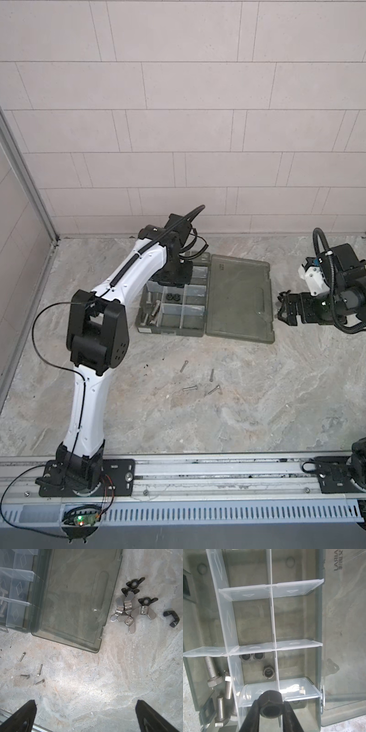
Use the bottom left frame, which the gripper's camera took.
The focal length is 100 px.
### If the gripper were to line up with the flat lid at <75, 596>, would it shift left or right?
left

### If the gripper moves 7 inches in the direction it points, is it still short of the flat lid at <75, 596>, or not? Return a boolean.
True

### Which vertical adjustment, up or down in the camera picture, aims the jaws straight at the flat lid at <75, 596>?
up

